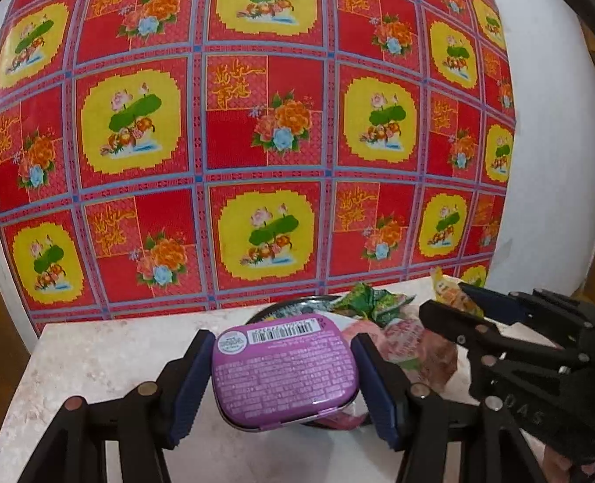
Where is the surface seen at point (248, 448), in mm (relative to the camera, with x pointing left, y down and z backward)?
(32, 141, -141)

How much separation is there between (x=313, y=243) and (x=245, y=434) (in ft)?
0.759

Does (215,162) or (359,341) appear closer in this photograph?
(359,341)

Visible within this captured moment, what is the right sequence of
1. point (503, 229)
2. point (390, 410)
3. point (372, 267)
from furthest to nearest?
point (503, 229)
point (372, 267)
point (390, 410)

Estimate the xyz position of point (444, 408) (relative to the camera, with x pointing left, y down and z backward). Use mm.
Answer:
(-45, 48, -60)

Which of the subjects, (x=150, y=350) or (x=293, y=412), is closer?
(x=293, y=412)

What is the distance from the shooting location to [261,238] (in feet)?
1.013

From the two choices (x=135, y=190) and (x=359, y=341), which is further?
(x=135, y=190)

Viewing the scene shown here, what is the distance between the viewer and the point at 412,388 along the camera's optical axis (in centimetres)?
7.1

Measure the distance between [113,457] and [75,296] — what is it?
22.5 cm

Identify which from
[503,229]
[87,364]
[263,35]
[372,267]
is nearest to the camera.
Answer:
[87,364]

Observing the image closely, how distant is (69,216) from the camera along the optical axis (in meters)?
0.221

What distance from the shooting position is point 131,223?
25.2cm

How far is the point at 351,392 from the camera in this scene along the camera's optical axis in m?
0.087

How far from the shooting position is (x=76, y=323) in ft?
0.789

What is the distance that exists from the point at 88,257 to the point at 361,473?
342 mm

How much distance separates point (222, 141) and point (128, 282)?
19.6 centimetres

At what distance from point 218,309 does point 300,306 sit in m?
0.098

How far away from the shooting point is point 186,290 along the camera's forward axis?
300mm

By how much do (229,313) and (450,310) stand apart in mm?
236

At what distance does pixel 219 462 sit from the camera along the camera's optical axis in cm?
12.7

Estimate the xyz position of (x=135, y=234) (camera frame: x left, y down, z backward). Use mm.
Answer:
(179, -11, -258)

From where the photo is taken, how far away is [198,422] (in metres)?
0.156
